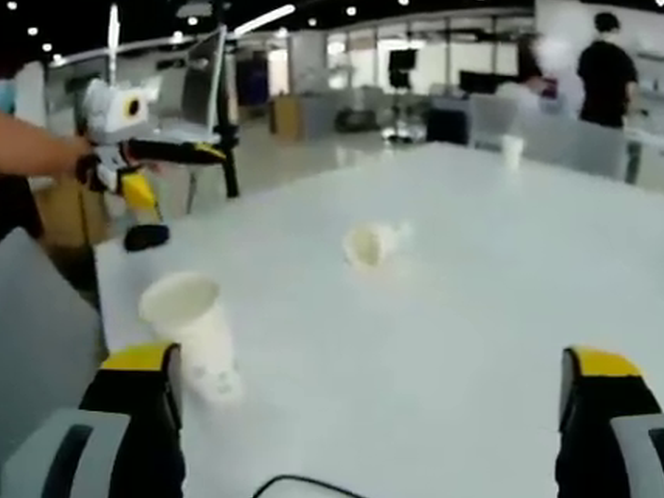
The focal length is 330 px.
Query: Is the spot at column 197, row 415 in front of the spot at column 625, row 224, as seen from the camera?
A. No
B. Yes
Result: B
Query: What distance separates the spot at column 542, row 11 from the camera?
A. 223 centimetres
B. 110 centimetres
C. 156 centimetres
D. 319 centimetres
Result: D
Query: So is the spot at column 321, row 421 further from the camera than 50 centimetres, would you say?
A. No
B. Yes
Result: A
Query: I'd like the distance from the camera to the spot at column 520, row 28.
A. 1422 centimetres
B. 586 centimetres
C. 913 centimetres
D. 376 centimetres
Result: D
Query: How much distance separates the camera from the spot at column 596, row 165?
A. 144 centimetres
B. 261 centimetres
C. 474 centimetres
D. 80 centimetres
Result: D
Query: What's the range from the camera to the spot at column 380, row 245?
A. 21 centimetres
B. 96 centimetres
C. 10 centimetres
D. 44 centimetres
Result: D
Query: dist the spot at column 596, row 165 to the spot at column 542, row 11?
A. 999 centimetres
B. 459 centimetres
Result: B
